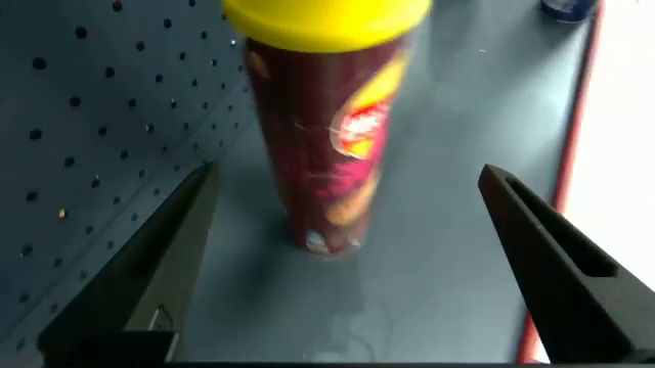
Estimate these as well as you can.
| closer one (the spot at pixel (147, 173), the spot at pixel (315, 120)) | The spot at pixel (315, 120) |
| the spot at pixel (133, 218) depth | 27 centimeters |
| viewer distance to the spot at pixel (402, 124) | 35 centimeters |
| depth of the spot at pixel (556, 337) | 8 centimeters |
| sensor-to-spot at pixel (269, 295) distance | 26 centimeters |
| distance from the spot at pixel (402, 124) to the spot at pixel (147, 173) | 24 centimeters |
| camera depth of the spot at pixel (380, 33) | 11 centimeters |
